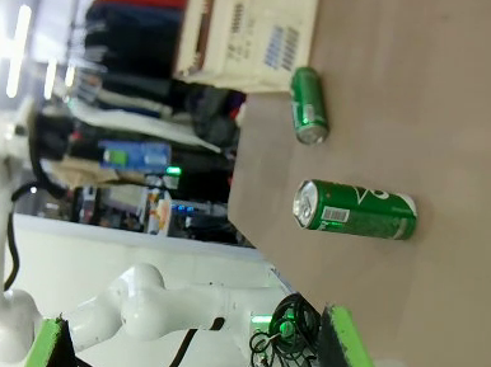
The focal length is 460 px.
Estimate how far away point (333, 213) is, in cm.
43.4
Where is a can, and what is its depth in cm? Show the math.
Location: (325, 206)
Edges: (352, 233), (358, 186)
Span in the image = sqrt((358 - 352)^2 + (233 - 186)^2) = 47 px
Real span: about 4.8 cm
Depth = focal length * real span / span in the image = 460 * 4.8 / 47 = 47.0 cm
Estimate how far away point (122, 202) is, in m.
3.60
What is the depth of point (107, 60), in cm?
205.9
